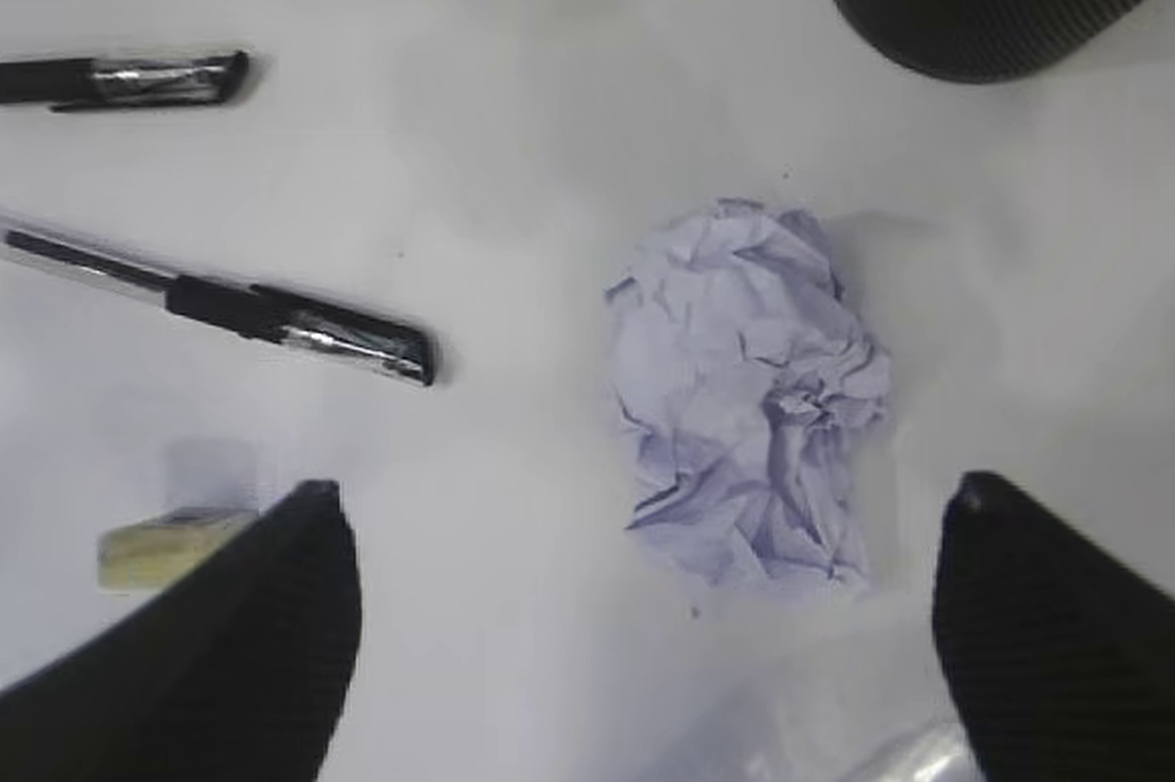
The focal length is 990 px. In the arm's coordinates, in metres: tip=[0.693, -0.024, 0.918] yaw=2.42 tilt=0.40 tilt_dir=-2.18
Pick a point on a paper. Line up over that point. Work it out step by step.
Paper: at (755, 397)
Spot straight below the gripper: (653, 404)
Offset right in the picture ≈ 0.021 m
Offset up in the picture ≈ 0.003 m
Picture right, in the arm's axes = (cos(yaw), sin(yaw)) = (cos(2.42), sin(2.42)) = (-0.751, 0.661)
Picture up, in the arm's axes = (-sin(yaw), cos(yaw)) = (-0.661, -0.751)
Move = offset right × picture right + offset up × picture up = 0.021 × (-0.751, 0.661) + 0.003 × (-0.661, -0.751) = (-0.018, 0.012) m
New position = tip + move = (0.693, -0.024) + (-0.018, 0.012) = (0.675, -0.012) m
Distance to move = √((-0.018)² + 0.012²) = 0.022 m
Lined up to begin with (within 0.02 m)? 0.022 ≥ 0.02, so no
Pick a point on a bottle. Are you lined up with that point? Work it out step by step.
Bottle: at (911, 780)
Spot straight below the gripper: (653, 404)
Offset right in the picture ≈ 0.062 m
Offset up in the picture ≈ -0.095 m
Picture right, in the arm's axes = (cos(yaw), sin(yaw)) = (cos(2.42), sin(2.42)) = (-0.751, 0.661)
Picture up, in the arm's axes = (-sin(yaw), cos(yaw)) = (-0.661, -0.751)
Move = offset right × picture right + offset up × picture up = 0.062 × (-0.751, 0.661) + (-0.095) × (-0.661, -0.751) = (0.016, 0.112) m
New position = tip + move = (0.693, -0.024) + (0.016, 0.112) = (0.709, 0.088) m
Distance to move = √(0.016² + 0.112²) = 0.113 m
Lined up (within 0.02 m)? 0.113 ≥ 0.02, so no
